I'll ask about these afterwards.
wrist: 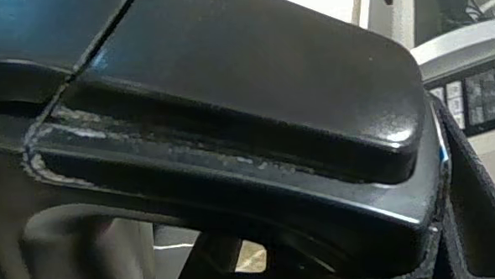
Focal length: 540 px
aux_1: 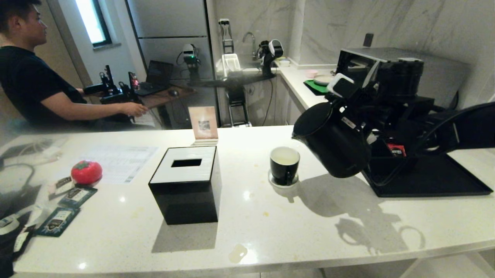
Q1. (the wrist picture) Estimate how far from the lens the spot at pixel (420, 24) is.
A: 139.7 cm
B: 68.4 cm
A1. B

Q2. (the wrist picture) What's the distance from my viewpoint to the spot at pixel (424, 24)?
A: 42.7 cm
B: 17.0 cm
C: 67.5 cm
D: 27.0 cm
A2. C

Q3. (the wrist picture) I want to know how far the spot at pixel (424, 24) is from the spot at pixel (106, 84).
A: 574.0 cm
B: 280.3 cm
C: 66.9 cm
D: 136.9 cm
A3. C

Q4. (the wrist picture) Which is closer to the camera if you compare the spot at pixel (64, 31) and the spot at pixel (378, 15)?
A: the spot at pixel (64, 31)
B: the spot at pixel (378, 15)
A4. A

